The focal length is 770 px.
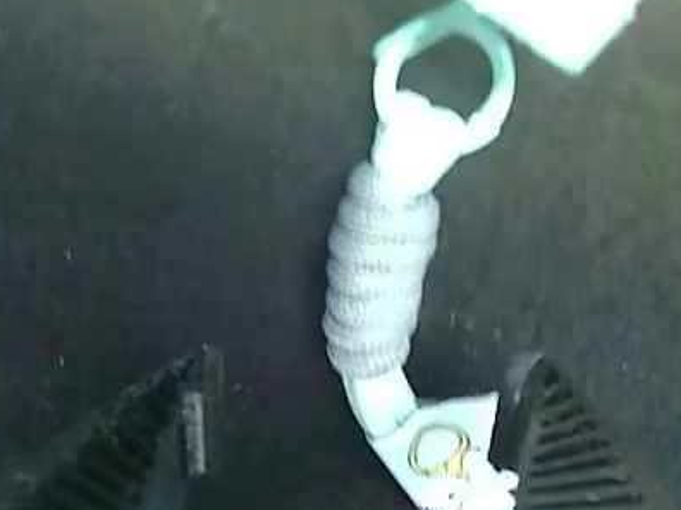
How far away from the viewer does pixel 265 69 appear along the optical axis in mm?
128

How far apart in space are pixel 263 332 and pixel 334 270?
21mm

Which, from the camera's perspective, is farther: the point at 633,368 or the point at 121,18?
the point at 633,368

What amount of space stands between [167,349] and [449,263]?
0.189 feet

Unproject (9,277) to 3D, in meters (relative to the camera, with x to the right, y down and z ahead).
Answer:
(-0.063, 0.004, 0.142)

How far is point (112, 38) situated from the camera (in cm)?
12.4

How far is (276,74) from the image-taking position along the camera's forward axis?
0.13 m

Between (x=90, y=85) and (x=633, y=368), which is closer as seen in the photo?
(x=90, y=85)

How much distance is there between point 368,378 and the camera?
0.494 ft

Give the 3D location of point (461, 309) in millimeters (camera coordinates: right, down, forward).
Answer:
(23, 11, 152)

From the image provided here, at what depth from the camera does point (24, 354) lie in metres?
0.15

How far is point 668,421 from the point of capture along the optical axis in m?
0.17

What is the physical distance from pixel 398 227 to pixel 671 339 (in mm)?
62

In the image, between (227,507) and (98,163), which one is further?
(227,507)

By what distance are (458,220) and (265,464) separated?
0.07 metres

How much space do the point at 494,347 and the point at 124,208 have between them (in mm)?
77

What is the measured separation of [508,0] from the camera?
0.12 m

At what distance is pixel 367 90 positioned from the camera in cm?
13.1

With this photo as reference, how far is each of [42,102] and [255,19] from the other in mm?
39

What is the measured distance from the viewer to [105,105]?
0.422ft

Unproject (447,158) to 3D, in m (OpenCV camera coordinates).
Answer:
(0.018, -0.016, 0.135)
